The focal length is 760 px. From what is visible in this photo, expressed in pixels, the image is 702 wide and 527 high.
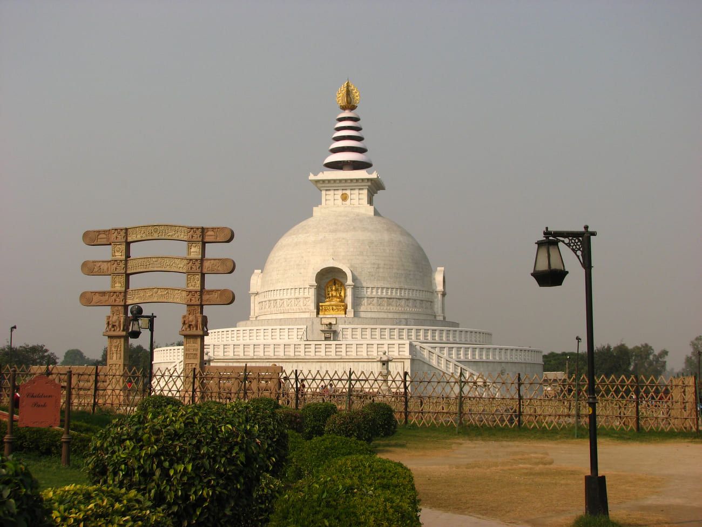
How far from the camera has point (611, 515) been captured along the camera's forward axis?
10625 millimetres

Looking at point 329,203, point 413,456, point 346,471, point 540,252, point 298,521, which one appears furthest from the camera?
point 329,203

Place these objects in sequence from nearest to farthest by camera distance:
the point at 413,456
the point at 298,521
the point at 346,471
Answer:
the point at 298,521
the point at 346,471
the point at 413,456

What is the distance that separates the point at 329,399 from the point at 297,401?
1139 mm

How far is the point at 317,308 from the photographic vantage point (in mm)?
42344

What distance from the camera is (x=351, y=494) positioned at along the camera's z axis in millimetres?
6934

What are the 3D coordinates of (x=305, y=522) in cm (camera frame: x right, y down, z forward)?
(-38, 218, 643)

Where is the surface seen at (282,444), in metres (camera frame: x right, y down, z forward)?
(-0.89, 2.35, 9.98)

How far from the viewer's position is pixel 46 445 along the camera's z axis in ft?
45.6

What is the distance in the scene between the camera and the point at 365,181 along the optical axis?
153ft

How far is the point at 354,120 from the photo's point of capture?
49781mm

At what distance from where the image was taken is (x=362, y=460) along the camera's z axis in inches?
316

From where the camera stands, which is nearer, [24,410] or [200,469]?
[200,469]

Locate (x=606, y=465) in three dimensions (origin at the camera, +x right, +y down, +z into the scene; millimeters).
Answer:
(5305, 4190, 15852)

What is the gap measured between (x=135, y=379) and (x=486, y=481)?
15475 mm

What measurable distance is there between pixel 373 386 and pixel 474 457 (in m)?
12.7

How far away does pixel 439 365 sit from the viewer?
3553 cm

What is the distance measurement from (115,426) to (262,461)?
1.48m

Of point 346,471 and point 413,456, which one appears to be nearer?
point 346,471

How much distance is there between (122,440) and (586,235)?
6.64 meters

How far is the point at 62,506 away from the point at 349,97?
46.6 meters

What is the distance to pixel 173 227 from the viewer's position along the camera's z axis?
87.6ft

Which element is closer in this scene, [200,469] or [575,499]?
[200,469]
